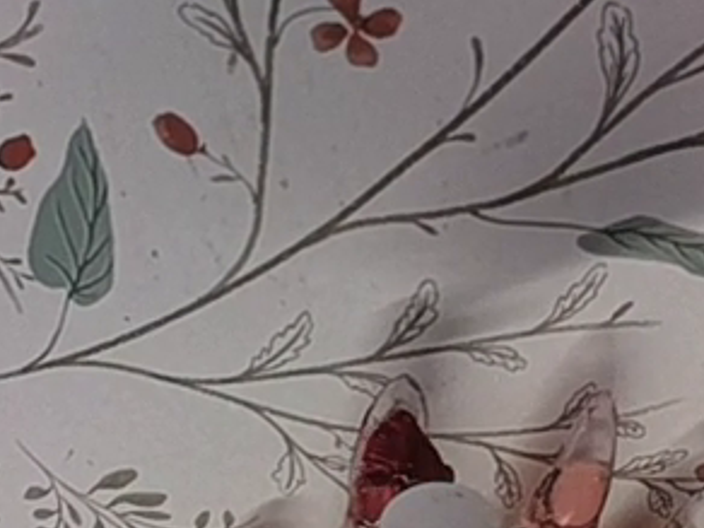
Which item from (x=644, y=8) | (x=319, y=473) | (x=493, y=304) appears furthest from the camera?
(x=319, y=473)

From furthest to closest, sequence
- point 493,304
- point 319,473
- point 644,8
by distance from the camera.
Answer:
point 319,473
point 493,304
point 644,8

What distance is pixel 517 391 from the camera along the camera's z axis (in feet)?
0.45

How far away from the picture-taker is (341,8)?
113 mm

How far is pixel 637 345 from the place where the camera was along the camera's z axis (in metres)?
0.13

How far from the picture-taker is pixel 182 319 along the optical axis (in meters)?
0.14

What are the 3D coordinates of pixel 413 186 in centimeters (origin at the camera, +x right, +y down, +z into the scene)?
(0.9, -1.2, 12.3)

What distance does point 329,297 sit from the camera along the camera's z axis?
134 millimetres

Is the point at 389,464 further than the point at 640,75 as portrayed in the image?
Yes

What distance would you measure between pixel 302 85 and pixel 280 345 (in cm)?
4.5

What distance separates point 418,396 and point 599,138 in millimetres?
53

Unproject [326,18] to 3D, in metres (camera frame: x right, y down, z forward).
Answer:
(-0.004, -0.035, 0.113)

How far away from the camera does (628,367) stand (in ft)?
0.43

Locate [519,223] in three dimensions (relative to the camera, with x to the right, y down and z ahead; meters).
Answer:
(0.025, -0.006, 0.123)

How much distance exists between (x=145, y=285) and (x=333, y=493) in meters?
0.05

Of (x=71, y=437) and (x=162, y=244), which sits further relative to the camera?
(x=71, y=437)

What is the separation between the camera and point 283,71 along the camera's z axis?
118mm

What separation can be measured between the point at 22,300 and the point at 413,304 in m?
0.07

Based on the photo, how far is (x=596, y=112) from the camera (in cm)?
11.4

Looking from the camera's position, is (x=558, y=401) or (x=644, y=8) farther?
(x=558, y=401)

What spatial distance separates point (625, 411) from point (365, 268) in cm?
5.1

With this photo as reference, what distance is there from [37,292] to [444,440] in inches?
3.06

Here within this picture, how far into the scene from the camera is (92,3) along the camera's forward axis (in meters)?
0.12
